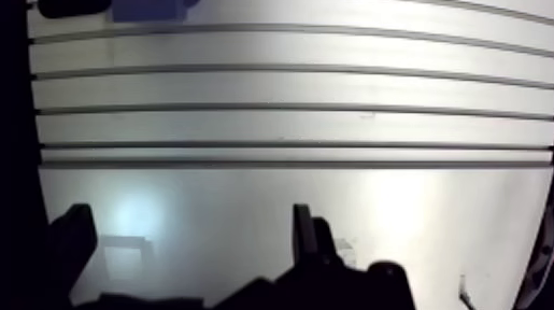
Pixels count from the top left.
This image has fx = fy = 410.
Given the surface at (294, 23) and the surface at (430, 273), return the one closer to the camera. The surface at (294, 23)
If I'm looking through this camera, how far away is the surface at (255, 5)? 48.3 cm
What's the distance to the surface at (81, 111) from the camera position? 51.4 cm
So how far away from us is the surface at (357, 37) in this picture? 50.1 cm
Determine whether the surface at (272, 62) is located at a distance greater than 30 cm from the camera. Yes or no? Yes
